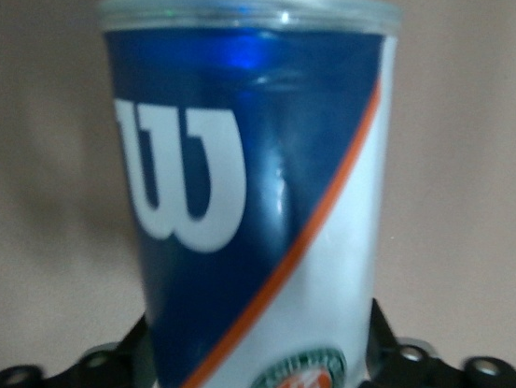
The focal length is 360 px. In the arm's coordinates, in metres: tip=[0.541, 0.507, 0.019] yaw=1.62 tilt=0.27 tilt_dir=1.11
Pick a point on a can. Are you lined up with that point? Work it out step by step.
Can: at (253, 93)
Going straight down, the gripper lands at: (257, 284)
Error right in the image ≈ -0.011 m
Error up in the image ≈ 0.097 m
Image right, in the arm's axes = (cos(yaw), sin(yaw)) = (cos(1.62), sin(1.62)) = (-0.049, 0.999)
Image up, in the arm's axes = (-sin(yaw), cos(yaw)) = (-0.999, -0.049)
Move = error right × image right + error up × image up = -0.011 × (-0.049, 0.999) + 0.097 × (-0.999, -0.049) = (-0.096, -0.016) m
New position = tip + move = (0.541, 0.507) + (-0.096, -0.016) = (0.445, 0.491) m
Distance to move = √((-0.096)² + (-0.016)²) = 0.097 m
Lined up (within 0.02 m)? 0.097 ≥ 0.02, so no
